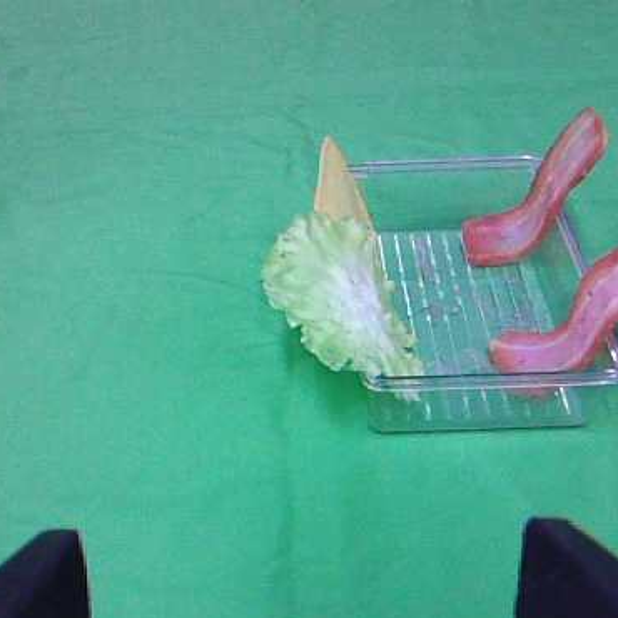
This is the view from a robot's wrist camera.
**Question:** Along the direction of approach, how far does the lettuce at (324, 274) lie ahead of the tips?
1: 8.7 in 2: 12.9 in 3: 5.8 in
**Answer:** 2

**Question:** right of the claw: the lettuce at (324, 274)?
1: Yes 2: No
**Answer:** 1

